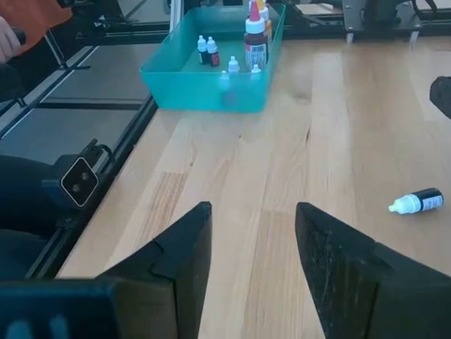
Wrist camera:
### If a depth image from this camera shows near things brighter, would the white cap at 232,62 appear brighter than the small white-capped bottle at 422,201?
No.

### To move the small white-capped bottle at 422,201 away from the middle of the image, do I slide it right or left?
Right.

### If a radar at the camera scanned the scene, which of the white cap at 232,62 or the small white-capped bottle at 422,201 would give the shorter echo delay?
The small white-capped bottle.

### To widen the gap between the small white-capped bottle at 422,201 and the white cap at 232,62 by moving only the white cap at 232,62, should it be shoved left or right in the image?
Left.

